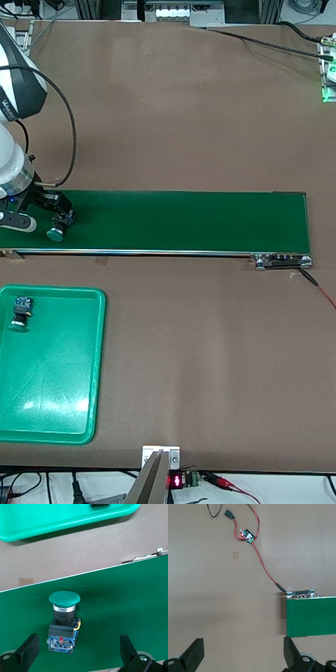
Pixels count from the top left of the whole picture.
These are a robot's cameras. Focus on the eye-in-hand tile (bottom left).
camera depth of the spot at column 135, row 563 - 7.0 in
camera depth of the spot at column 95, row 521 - 8.6 in
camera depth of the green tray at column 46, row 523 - 9.8 in
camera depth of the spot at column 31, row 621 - 8.2 in
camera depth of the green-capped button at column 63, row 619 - 6.8 in
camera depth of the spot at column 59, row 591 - 7.7 in
